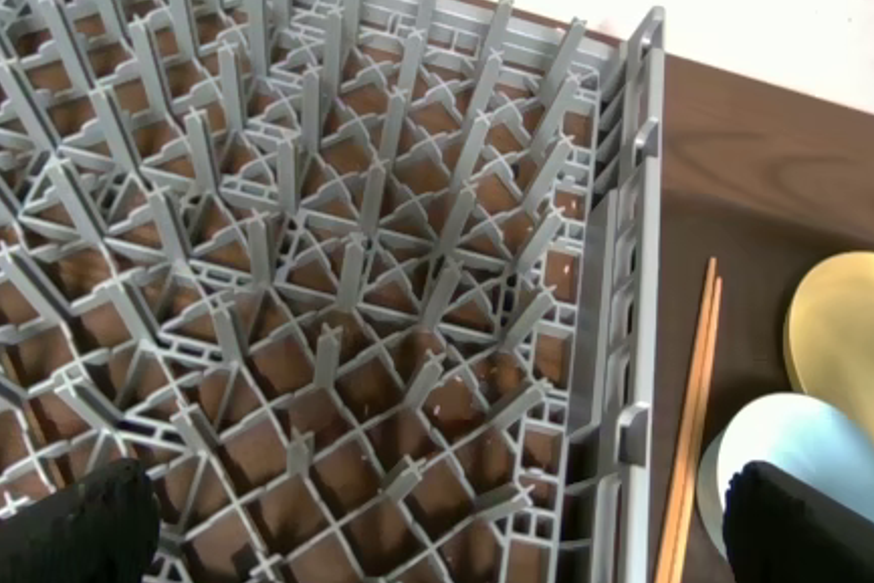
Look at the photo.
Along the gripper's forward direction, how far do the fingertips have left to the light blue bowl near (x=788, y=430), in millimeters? Along the tool axis, the light blue bowl near (x=788, y=430) sits beyond the tool tip by 247 mm.
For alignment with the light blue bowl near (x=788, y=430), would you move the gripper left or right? With respect to the fingers, the light blue bowl near (x=788, y=430) is located on the right.
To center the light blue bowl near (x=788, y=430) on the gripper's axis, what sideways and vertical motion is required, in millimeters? The in-plane displacement from the gripper axis to the light blue bowl near (x=788, y=430) amounts to 219 mm to the right and 195 mm down.
